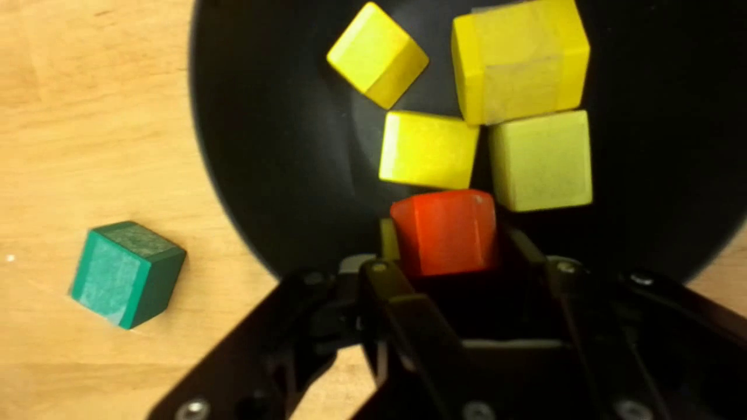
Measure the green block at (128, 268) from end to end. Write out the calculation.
Actual span ≈ 4.9 cm
Opposite edges: (108, 320), (144, 227)
Span in pixels = sqrt((144 - 108)^2 + (320 - 227)^2) = 100 px
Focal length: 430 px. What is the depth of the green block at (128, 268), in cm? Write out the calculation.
Distance = focal length * actual span / span in pixels = 430 * 4.9 / 100 = 21.1 cm
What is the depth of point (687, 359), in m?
0.105
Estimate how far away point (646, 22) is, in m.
0.154
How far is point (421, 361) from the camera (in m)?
0.080
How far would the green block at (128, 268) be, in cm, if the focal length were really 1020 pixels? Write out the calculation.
Distance = focal length * actual span / span in pixels = 1020 * 4.9 / 100 = 50.0 cm
